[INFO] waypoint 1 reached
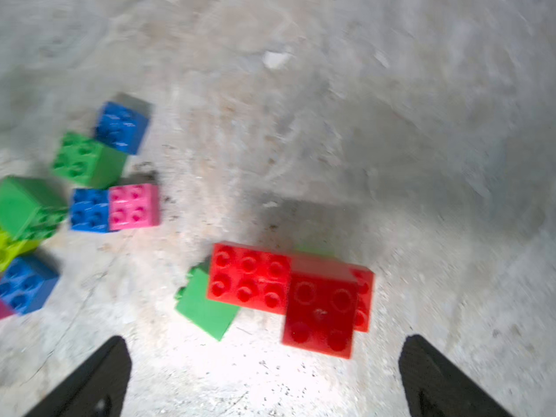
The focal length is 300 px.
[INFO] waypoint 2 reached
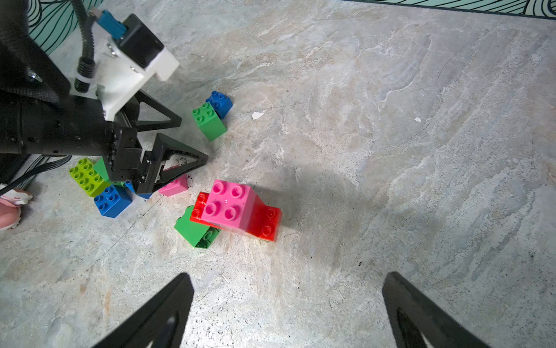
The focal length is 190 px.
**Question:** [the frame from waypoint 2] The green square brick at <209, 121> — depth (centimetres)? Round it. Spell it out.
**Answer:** Twenty-nine centimetres

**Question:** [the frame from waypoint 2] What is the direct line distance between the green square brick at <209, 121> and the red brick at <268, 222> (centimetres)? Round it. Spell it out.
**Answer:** Eighteen centimetres

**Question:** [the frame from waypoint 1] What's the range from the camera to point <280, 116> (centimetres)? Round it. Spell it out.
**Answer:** Twenty-four centimetres

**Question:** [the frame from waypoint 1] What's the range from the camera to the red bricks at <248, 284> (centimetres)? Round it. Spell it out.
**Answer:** Eighteen centimetres

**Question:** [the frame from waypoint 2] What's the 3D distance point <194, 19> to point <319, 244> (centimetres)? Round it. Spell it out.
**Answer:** Fifty-three centimetres

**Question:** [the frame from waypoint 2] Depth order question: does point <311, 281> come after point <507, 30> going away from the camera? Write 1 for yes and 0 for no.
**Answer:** 0

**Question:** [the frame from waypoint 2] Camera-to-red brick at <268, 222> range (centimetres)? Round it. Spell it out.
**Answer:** Twenty centimetres

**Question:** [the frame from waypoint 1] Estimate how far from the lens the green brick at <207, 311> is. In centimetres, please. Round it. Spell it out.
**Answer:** Twenty centimetres

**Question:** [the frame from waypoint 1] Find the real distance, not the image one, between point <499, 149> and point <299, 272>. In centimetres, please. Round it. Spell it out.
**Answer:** Nineteen centimetres

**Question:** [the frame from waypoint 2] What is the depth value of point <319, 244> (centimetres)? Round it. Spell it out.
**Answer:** Twenty-four centimetres

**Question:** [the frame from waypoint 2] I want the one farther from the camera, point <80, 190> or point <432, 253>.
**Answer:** Point <80, 190>

